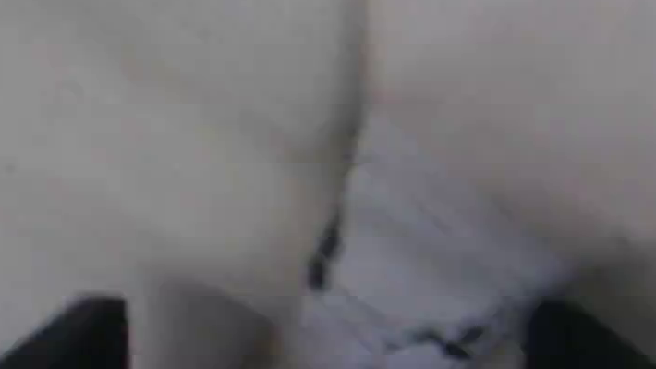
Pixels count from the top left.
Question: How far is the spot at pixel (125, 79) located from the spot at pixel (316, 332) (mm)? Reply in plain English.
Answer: The straight-line distance between the spot at pixel (125, 79) and the spot at pixel (316, 332) is 49mm.

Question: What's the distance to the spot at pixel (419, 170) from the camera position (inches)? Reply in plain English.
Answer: The spot at pixel (419, 170) lies at roughly 4.7in from the camera.

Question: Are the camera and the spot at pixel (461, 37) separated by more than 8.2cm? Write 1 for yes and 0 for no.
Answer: 1

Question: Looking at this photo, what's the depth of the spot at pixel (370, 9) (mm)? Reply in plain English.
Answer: The z-distance from the camera to the spot at pixel (370, 9) is 119mm.

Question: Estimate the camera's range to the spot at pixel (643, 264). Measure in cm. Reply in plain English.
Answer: In camera coordinates, the spot at pixel (643, 264) has a depth of 11.6cm.

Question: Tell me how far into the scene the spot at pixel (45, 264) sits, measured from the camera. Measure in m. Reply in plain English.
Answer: From where the picture was taken, the spot at pixel (45, 264) is about 0.139m away.

